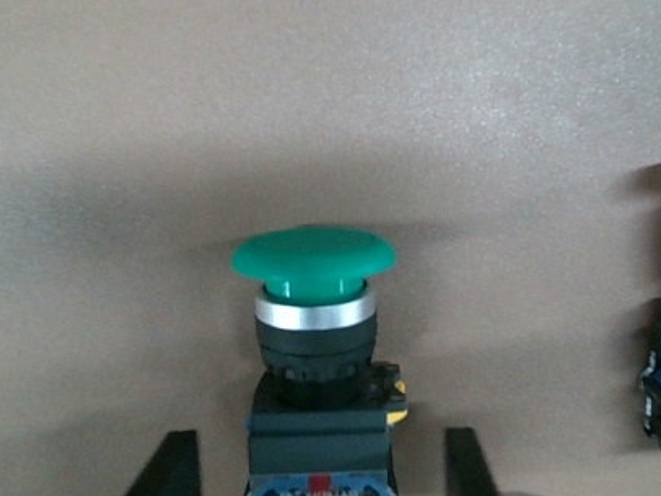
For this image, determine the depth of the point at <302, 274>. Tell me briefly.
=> 13.9 centimeters or so.
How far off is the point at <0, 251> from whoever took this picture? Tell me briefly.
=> I'd say 17.0 centimeters.
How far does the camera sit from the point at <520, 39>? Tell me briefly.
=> The depth is 15.5 centimeters.
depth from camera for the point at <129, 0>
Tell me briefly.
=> About 15.8 centimeters.
